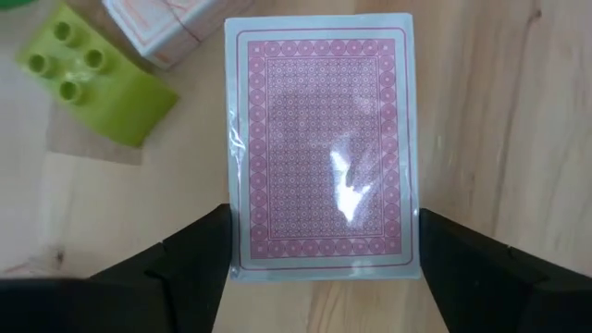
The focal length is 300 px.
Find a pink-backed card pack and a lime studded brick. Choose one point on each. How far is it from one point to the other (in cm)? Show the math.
Pink-backed card pack: pixel (322, 147), depth: about 10.1 cm
Lime studded brick: pixel (91, 87), depth: about 11.8 cm
Gap in the image plane: about 9.3 cm
Depth gap = 11.8 - 10.1 = 1.7 cm
Total distance = sqrt(gap in the image plane^2 + depth gap^2) = sqrt(9.3^2 + 1.7^2) = 9.5 cm
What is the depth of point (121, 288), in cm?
4.7
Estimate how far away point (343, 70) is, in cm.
10.1
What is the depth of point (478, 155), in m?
0.133
